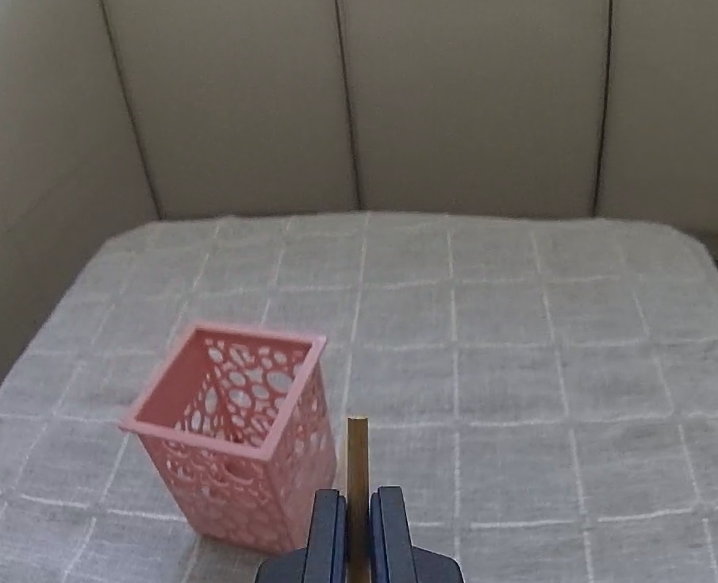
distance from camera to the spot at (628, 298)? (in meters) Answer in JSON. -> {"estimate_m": 0.386}
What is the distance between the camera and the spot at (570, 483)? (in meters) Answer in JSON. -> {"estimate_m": 0.277}
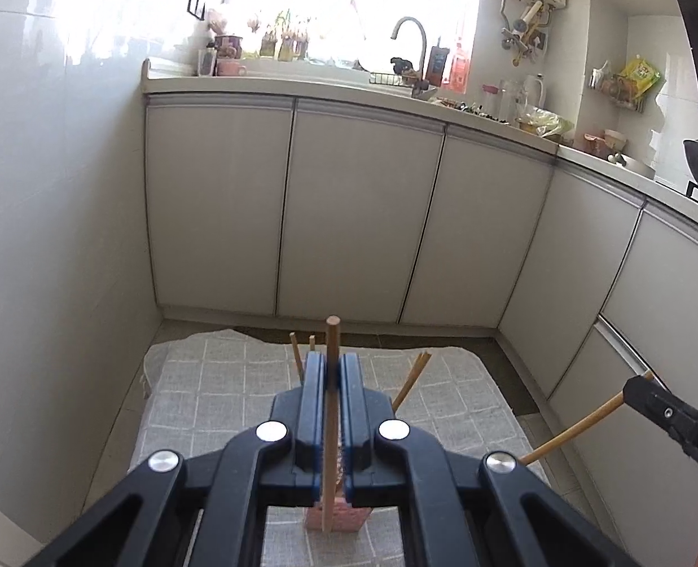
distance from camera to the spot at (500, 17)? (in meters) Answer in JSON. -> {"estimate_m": 1.032}
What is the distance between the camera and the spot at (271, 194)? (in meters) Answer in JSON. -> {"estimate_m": 0.921}
